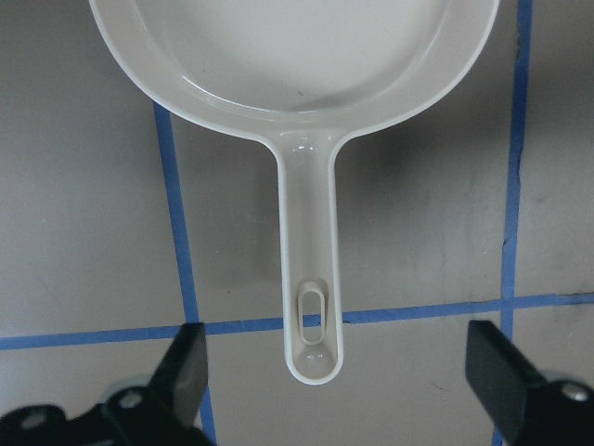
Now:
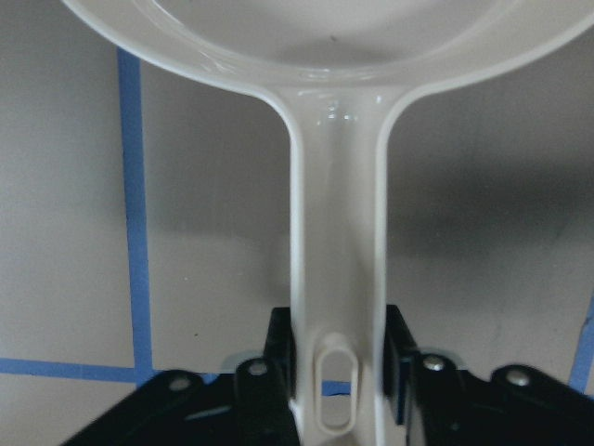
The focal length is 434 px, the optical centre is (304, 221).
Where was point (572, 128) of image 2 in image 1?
[468, 108]
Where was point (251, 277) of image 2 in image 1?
[263, 244]
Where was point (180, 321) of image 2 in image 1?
[216, 284]
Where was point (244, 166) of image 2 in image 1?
[248, 165]
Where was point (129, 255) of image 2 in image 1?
[174, 240]
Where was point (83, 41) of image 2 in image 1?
[127, 94]
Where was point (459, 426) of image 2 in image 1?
on the gripper
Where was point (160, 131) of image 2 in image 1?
[186, 149]
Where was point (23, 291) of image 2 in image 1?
[99, 278]
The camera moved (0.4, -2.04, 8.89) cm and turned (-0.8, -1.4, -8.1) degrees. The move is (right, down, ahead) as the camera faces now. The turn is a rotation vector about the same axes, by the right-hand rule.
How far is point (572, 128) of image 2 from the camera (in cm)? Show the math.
In image 1: (468, 108)
Lens distortion: small
With the camera's turn undone = (468, 108) rotated by (0.8, 1.4, 8.1) degrees = (496, 126)
Parallax in x = 496 - 572 = -76 px
Pixels from centre = 496 - 304 = 192 px
Depth = (focal length · move right - pixels from centre · move ahead) / parallax = (434 · 0.4 - 192 · 8.89) / (-76) = (173.6 - 1706.88) / (-76) = -1533.28 / (-76) = 20.2 cm
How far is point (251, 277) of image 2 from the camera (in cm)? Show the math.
In image 1: (263, 244)
Lens distortion: small
With the camera's turn undone = (263, 244) rotated by (0.8, 1.4, 8.1) degrees = (271, 233)
Parallax in y = 233 - 277 = -44 px
Pixels from centre = 233 - 221 = 12 px
Depth = (focal length · move down - pixels from centre · move ahead) / parallax = (434 · (-2.04) - 12 · 8.89) / (-44) = (-885.36 - 106.68) / (-44) = -992.04 / (-44) = 22.5 cm
